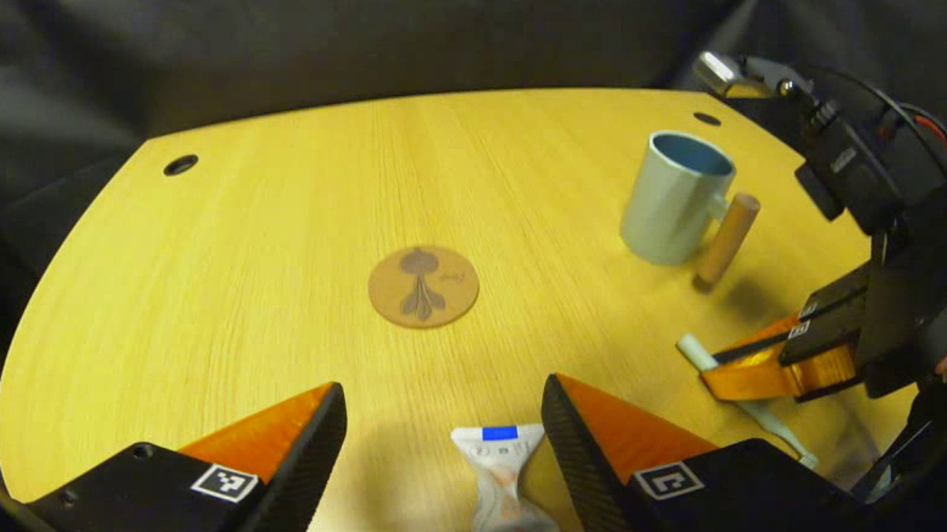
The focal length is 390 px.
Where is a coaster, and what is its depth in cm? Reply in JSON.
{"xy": [426, 276], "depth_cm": 28.6}
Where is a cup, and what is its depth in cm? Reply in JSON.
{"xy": [686, 172], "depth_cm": 23.1}
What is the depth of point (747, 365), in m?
0.170
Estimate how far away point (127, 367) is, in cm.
20.6
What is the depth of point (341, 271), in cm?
29.4
